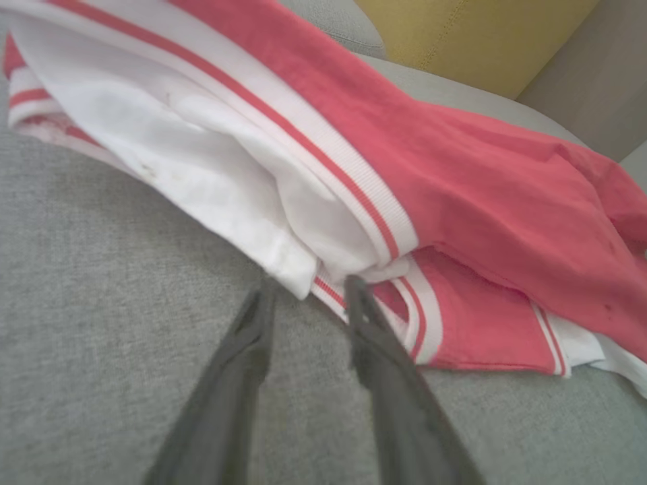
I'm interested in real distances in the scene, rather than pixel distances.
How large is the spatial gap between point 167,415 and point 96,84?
97 millimetres

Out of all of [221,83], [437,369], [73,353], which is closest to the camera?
[73,353]

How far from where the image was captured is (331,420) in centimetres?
10.3

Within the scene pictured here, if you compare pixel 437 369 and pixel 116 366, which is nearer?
pixel 116 366

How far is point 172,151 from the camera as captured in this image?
102mm

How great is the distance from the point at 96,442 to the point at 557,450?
0.176m

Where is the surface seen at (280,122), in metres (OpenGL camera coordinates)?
(-0.014, 0.039, -0.108)

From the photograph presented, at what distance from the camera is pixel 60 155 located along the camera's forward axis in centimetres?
11.8

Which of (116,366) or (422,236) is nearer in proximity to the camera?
(116,366)

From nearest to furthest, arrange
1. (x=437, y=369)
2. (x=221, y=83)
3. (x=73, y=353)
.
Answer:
(x=73, y=353), (x=221, y=83), (x=437, y=369)

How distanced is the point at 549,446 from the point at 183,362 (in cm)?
15.5

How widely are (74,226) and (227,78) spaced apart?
0.070 m

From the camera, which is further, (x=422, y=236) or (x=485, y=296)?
(x=485, y=296)

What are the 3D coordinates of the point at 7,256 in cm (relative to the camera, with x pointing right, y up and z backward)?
(-9.3, -0.4, -9.0)

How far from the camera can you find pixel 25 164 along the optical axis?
110 mm

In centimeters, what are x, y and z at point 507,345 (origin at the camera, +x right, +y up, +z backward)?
(7.9, -4.4, -14.1)

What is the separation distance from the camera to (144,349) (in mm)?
91

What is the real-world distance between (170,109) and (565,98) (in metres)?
0.802

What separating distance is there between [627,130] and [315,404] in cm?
88.7

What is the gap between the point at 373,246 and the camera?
0.112 meters

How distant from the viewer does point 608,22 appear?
594 mm

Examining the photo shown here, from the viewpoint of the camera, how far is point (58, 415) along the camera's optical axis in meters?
0.075

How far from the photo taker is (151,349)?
0.092 m
